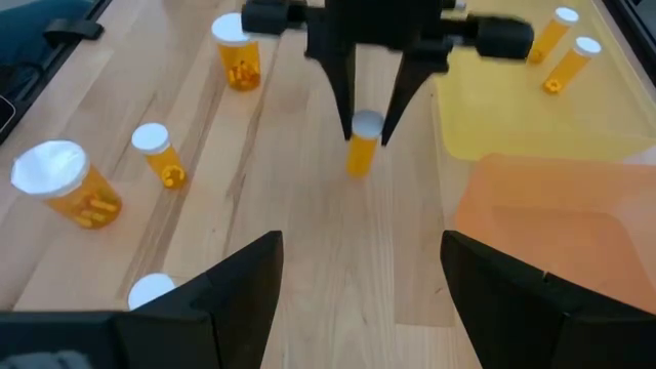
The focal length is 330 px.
What about the bottle at pixel (363, 144), within 30 cm of the jaw tips? Return a boolean.
=> true
